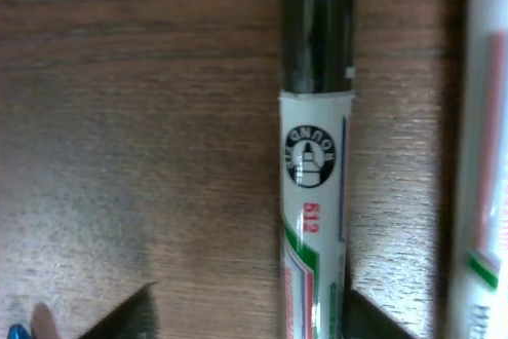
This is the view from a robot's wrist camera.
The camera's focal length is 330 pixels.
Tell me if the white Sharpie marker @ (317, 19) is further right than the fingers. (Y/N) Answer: Y
